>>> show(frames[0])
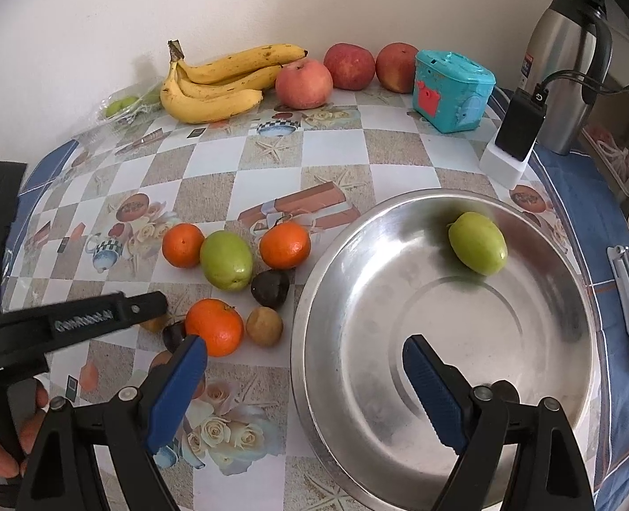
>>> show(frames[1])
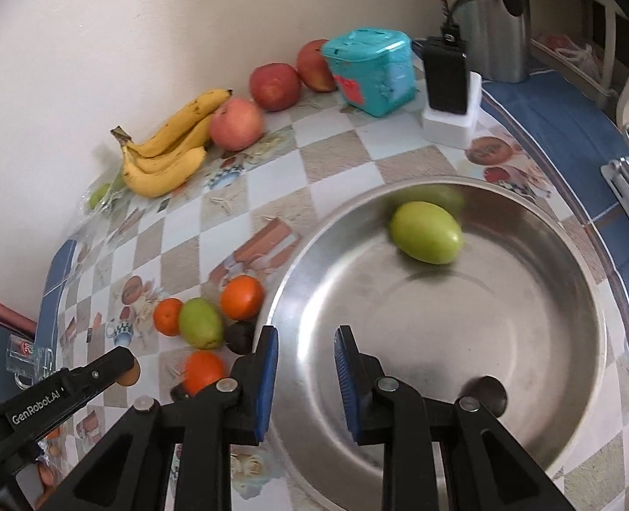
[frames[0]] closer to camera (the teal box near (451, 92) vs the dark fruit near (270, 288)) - the dark fruit
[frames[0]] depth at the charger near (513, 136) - 7.7 in
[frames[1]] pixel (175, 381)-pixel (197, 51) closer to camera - pixel (175, 381)
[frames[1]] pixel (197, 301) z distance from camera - 8.2 in
